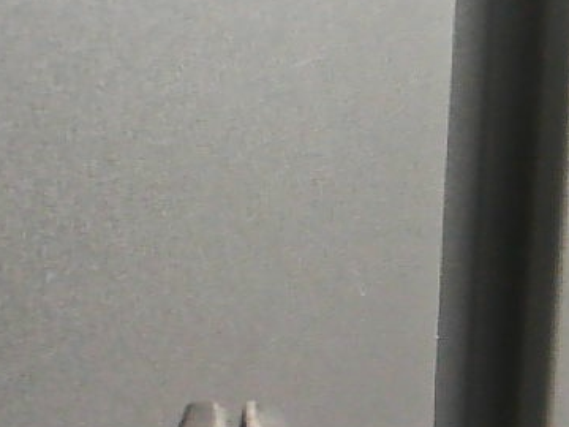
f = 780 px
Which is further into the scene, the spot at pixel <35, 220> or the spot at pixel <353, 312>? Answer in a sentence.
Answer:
The spot at pixel <353, 312> is further away.
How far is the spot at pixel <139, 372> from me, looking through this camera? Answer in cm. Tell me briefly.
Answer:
About 17.9 centimetres from the camera.
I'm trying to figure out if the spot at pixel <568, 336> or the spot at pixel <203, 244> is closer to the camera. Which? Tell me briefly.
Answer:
the spot at pixel <203, 244>
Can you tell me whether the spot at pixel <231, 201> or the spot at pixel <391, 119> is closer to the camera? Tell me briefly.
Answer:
Going with the spot at pixel <231, 201>.
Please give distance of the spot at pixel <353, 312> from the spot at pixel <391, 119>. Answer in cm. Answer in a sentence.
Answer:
I'd say 5.6 centimetres.
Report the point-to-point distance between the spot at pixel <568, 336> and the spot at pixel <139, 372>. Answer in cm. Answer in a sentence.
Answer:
My estimate is 16.6 centimetres.
